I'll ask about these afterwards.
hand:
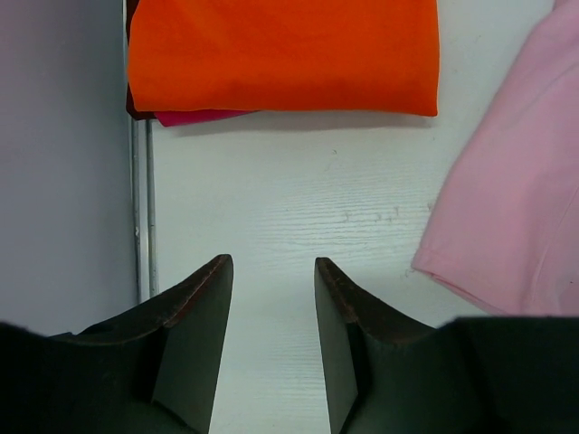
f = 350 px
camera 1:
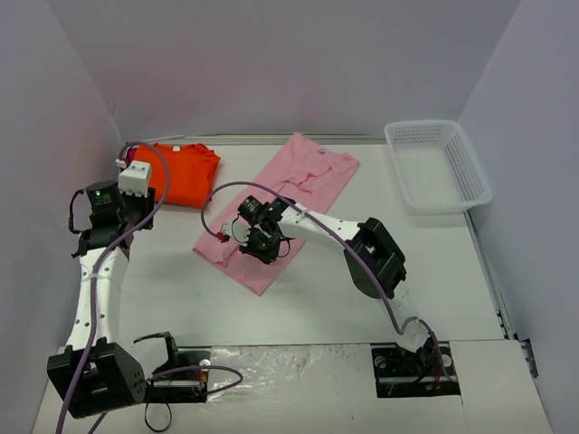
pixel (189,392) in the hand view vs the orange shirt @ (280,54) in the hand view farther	the orange shirt @ (280,54) in the hand view
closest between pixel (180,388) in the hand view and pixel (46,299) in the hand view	pixel (180,388) in the hand view
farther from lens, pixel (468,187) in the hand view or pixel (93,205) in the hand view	pixel (93,205) in the hand view
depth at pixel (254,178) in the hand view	36.0 cm
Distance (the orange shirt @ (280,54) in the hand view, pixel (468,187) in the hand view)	20.2 cm
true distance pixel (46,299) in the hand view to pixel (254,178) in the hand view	21.5 cm
